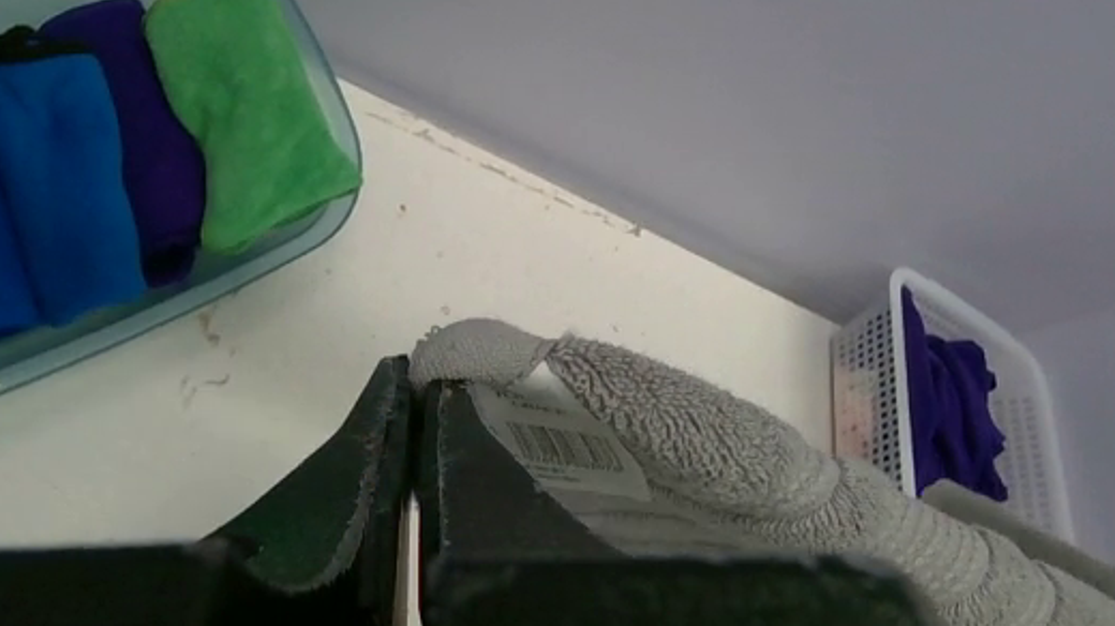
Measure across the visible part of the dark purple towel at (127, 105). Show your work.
True span ≈ 16.3 cm
Edges: (85, 5), (193, 260)
Span in pixels = √((193 - 85)² + (260 - 5)²) = 277 px
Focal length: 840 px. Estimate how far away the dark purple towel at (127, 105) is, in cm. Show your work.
Distance = focal length × true span / span in pixels = 840 × 16.3 / 277 = 49.4 cm
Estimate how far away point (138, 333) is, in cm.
44.7
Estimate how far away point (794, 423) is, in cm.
81.6
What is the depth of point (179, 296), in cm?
46.9
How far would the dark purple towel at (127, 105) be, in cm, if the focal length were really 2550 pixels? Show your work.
Distance = focal length × true span / span in pixels = 2550 × 16.3 / 277 = 150.1 cm
